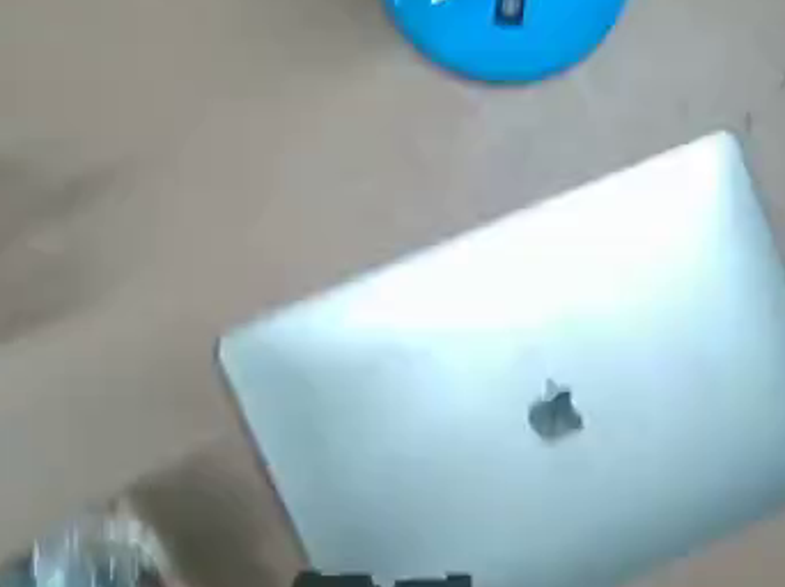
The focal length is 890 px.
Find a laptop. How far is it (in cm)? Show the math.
Location: (565, 395)
Opposite edges: (471, 233), (616, 585)
Size in the image = √((616 − 471)² + (585 − 233)²) = 381 px
Real size ≈ 21.5 cm
Distance from the camera = focal length × real size ÷ size in the image = 890 × 21.5 ÷ 381 = 50.2 cm
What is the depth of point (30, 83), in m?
0.46
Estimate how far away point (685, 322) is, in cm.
49.6
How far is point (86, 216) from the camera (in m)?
0.47
